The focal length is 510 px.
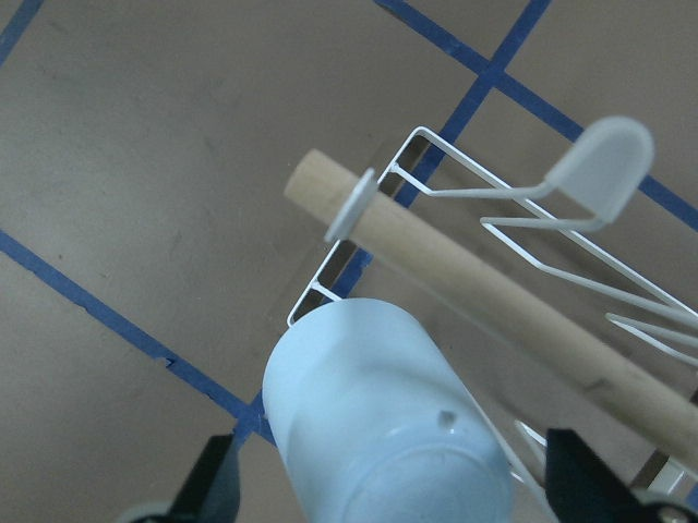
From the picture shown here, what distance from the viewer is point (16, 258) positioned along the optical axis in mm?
291

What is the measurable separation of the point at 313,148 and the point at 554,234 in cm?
14.4

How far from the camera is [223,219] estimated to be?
289 mm

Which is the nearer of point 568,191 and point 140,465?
point 568,191

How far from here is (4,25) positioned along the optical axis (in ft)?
0.94

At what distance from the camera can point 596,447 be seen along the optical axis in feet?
0.95

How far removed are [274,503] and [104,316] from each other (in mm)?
146

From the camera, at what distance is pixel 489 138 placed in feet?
0.94

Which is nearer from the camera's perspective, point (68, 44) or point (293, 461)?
point (293, 461)

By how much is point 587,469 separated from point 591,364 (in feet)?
0.09

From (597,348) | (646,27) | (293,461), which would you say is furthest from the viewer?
(646,27)

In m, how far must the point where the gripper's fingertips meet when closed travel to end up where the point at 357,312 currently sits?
0.05

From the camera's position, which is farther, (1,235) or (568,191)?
(1,235)

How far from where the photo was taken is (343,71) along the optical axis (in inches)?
11.25

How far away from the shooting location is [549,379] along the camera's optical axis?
0.947 ft

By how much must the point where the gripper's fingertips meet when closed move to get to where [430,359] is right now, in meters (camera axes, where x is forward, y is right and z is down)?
(0.008, 0.014, -0.025)

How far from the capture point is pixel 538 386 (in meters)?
0.29

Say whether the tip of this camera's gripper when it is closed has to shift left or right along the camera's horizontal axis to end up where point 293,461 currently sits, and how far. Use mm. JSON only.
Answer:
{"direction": "left", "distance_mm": 29}

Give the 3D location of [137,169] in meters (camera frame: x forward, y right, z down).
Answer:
(0.289, -0.121, -0.053)

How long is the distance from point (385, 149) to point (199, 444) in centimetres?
20.0

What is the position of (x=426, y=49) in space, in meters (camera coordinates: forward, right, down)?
(0.285, 0.043, -0.119)

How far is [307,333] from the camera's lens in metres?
0.19

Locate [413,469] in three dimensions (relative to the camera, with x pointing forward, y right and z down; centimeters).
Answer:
(13.1, 1.6, 5.3)

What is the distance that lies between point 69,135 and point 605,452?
35.6 cm

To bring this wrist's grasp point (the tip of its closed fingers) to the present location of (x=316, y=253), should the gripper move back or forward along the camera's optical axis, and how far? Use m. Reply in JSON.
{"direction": "forward", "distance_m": 0.129}

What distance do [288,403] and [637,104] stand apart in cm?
25.4

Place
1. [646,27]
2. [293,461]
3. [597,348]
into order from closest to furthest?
[597,348] → [293,461] → [646,27]
